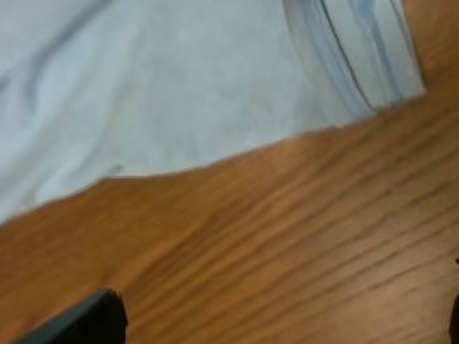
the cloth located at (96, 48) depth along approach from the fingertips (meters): 0.14
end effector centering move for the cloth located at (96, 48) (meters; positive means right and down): (-0.09, -0.03)
